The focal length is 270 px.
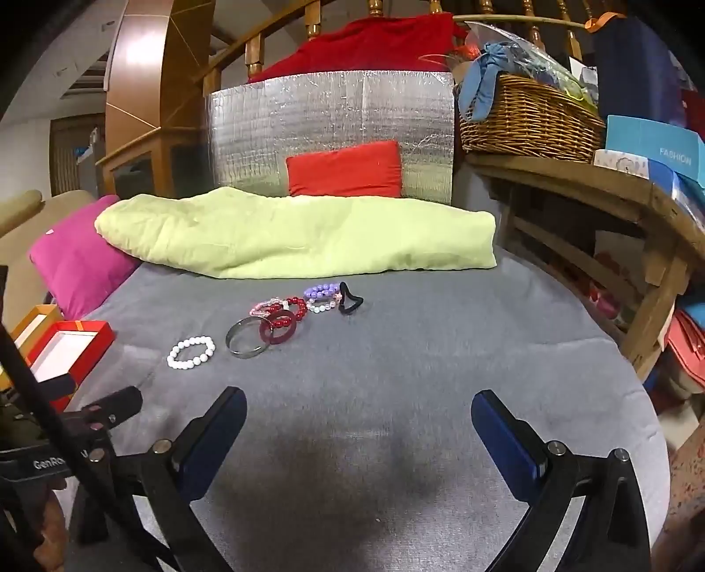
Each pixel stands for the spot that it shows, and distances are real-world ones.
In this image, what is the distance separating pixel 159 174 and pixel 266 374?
958 mm

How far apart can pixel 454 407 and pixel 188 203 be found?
0.749 meters

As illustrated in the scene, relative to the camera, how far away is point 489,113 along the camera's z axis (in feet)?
1.549

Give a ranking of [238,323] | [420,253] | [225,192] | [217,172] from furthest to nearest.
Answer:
[217,172] → [225,192] → [420,253] → [238,323]

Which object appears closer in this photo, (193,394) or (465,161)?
(193,394)

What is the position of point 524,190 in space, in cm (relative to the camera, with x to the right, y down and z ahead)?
(64.2, -45.6, 81.7)

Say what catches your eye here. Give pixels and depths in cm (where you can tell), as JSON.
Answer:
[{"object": "dark red bangle", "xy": [279, 327]}, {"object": "wicker basket", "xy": [529, 119], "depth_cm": 39.6}]

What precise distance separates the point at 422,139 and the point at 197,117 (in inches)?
36.19

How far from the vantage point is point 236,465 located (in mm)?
168

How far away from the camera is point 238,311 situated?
1.191 feet

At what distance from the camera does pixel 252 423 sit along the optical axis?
0.205 meters

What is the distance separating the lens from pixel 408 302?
370 millimetres

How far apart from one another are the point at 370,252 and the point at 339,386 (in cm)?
26.3

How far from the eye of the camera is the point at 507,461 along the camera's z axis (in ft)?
0.232

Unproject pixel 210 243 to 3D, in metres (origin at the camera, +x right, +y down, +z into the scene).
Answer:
(-0.265, -0.119, 0.430)

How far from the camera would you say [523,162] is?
0.470m

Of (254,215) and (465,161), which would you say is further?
(465,161)

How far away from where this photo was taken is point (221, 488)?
149 millimetres
